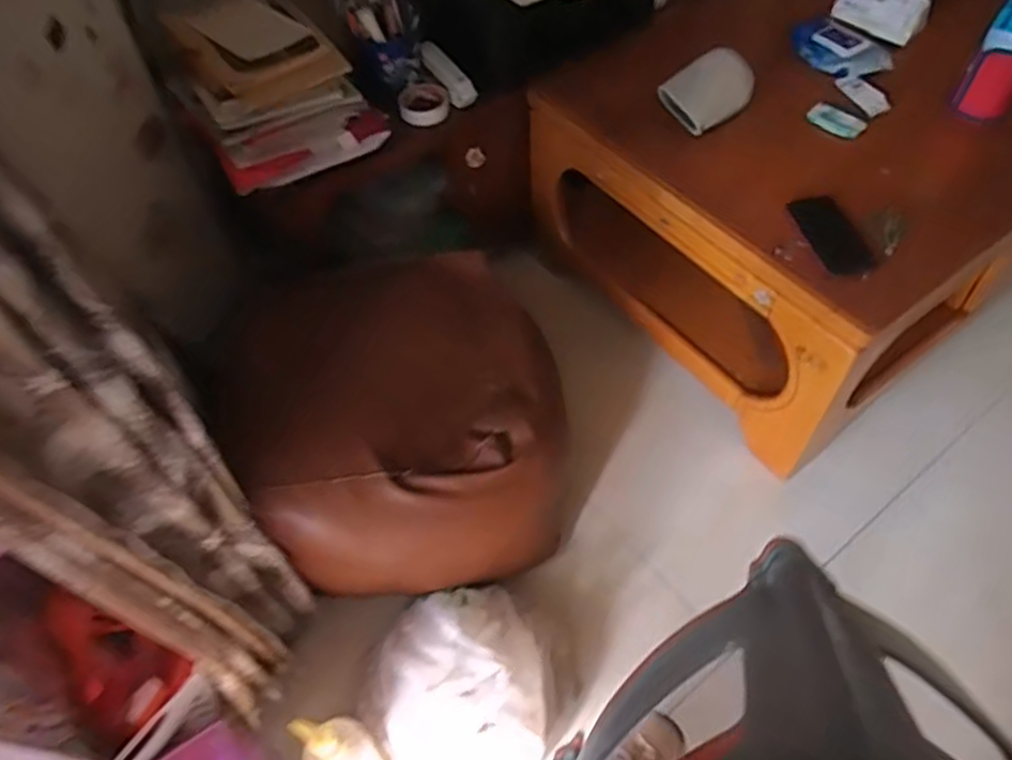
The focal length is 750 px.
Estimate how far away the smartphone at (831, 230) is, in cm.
113.0
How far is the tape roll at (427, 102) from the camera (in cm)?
138.2
